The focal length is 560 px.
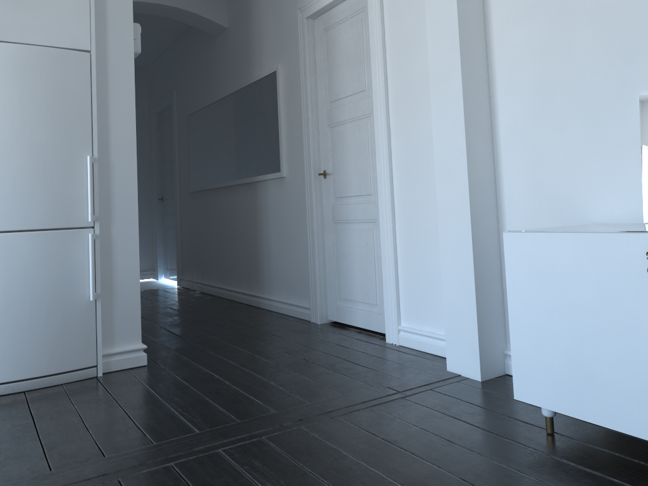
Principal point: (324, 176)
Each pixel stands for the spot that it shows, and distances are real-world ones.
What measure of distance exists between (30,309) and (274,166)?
2344 millimetres

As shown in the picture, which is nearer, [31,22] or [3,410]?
[3,410]

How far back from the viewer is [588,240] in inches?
70.9

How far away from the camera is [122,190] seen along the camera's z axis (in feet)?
10.7

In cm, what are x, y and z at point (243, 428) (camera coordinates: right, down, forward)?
(-31, 99, 219)

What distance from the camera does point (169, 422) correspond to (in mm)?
2311

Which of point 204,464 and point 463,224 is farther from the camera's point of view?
point 463,224

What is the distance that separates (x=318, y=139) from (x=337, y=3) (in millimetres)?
1017

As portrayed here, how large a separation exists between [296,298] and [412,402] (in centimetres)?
220

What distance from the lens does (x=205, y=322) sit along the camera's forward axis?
448 cm

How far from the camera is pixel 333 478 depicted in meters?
1.76

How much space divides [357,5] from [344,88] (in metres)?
0.58

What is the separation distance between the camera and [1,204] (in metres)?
2.85

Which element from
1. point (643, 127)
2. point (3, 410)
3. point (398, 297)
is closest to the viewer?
point (643, 127)

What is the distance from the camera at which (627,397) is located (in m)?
1.70

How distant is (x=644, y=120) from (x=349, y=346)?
2.11 metres

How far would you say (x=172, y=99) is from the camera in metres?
7.14

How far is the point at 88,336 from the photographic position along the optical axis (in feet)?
9.93

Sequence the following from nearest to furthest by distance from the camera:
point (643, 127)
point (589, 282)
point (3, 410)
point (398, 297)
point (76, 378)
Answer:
1. point (589, 282)
2. point (643, 127)
3. point (3, 410)
4. point (76, 378)
5. point (398, 297)

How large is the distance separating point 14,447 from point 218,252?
3.83 metres

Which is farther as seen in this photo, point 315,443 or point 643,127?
point 643,127

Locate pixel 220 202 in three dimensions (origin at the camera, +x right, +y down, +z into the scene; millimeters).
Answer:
(-1091, 277, 5877)

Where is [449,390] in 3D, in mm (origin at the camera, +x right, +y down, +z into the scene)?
(574, 977, 2548)
